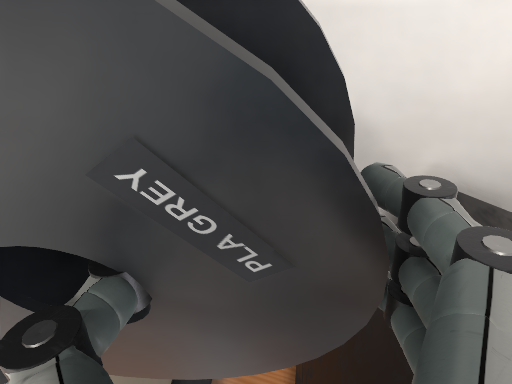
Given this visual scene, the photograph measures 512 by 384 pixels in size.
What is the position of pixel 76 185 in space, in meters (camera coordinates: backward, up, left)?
(-0.069, 0.001, 0.038)

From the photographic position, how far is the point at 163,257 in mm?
88

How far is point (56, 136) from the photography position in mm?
60

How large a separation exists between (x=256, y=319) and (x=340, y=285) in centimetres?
3.6

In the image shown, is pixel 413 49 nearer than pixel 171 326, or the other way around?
pixel 171 326

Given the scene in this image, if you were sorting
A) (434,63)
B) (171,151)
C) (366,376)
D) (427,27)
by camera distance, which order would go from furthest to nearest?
(366,376) → (434,63) → (427,27) → (171,151)

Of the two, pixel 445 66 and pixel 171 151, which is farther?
pixel 445 66

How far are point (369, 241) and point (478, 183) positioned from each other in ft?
1.931

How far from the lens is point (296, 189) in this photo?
6.6 cm

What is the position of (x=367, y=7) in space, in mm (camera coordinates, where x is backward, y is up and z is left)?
(-391, 220, -133)

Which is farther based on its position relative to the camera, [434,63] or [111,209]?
[434,63]

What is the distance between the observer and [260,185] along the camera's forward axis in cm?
6.6

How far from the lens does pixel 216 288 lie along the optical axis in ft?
0.325

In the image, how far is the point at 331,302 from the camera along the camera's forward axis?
0.331 ft

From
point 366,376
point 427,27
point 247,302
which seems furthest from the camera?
point 366,376

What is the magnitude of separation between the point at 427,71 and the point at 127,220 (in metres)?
0.470

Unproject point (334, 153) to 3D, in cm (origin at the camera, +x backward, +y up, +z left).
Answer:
(-5.9, 0.7, -1.4)

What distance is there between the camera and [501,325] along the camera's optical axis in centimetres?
5.1

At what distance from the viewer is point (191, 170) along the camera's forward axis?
6.4 cm

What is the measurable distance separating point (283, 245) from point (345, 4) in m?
0.405

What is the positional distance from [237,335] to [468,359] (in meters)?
0.095

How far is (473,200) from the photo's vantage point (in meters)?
0.487

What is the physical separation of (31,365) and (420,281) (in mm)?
94
